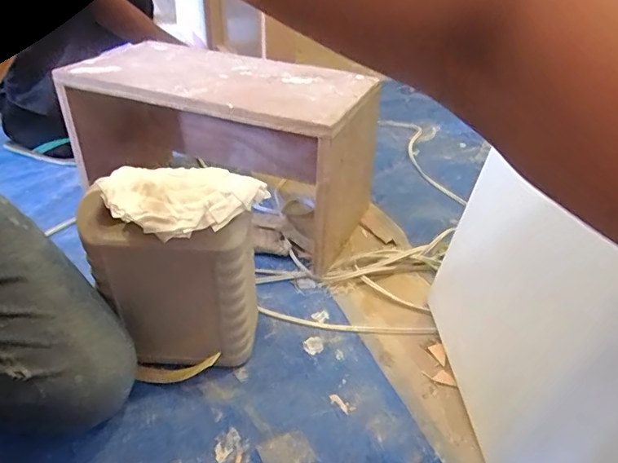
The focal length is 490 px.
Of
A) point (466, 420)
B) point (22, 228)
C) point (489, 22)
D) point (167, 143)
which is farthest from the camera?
point (167, 143)

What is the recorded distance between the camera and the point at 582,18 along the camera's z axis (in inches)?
7.54

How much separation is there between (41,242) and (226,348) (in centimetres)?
23.8

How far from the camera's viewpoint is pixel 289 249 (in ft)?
2.594

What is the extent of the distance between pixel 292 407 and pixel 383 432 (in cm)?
11.0

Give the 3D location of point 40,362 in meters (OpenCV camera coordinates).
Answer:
(-0.253, 0.123, 0.460)

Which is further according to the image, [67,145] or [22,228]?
[67,145]

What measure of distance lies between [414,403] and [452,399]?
48mm

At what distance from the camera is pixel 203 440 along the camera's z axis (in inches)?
21.42

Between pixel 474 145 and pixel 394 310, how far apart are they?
58.8 cm

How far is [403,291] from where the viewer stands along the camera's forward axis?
77.7 cm

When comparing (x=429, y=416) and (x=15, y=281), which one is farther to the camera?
(x=429, y=416)

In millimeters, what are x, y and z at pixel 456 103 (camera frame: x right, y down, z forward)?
(73, -63, 240)

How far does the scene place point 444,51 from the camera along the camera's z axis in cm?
22.4

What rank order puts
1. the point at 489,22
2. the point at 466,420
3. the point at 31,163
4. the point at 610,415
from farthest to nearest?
the point at 31,163, the point at 466,420, the point at 610,415, the point at 489,22

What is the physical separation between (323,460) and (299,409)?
0.067 metres

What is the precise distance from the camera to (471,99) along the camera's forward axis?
233mm

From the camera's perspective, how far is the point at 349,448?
1.790 ft

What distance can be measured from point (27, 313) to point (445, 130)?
992 millimetres

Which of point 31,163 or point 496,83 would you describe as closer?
point 496,83

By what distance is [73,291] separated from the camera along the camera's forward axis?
0.501m

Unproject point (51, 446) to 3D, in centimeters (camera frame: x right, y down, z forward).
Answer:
(-27.7, 23.2, 52.6)

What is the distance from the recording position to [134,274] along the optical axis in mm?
545
